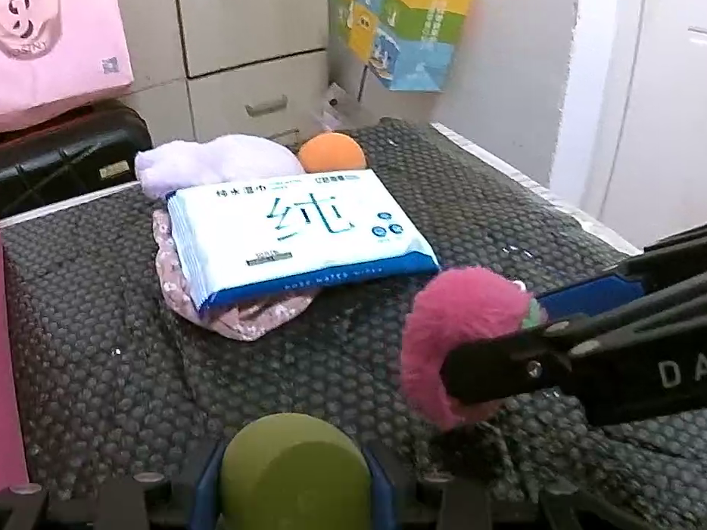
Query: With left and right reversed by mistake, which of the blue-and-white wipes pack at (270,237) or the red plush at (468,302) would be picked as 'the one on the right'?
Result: The blue-and-white wipes pack.
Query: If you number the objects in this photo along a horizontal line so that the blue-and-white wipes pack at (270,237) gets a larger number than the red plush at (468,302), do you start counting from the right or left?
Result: Right.
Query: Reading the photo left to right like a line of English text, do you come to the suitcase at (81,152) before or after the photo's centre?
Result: Before.
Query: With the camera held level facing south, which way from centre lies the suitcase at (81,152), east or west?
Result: East.
